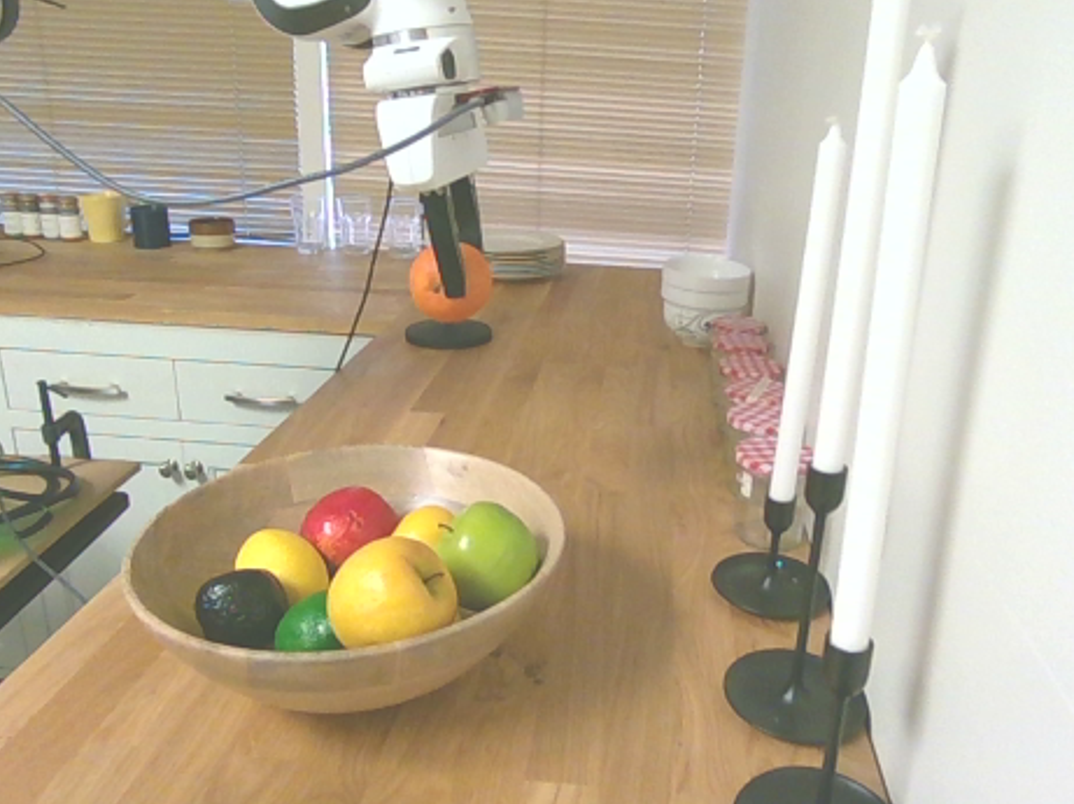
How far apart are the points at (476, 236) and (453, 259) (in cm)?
6.8
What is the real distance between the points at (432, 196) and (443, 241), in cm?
4.1
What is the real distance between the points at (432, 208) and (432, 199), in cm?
0.8
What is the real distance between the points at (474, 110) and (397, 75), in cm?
16.2
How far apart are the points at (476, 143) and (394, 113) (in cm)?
15.3
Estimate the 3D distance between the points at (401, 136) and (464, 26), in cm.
12.4
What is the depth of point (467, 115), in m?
0.85
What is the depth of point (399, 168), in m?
0.73
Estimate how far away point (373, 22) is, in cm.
76.3
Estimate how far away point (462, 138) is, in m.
0.82
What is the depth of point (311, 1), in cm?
73.9
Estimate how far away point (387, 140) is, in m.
0.72
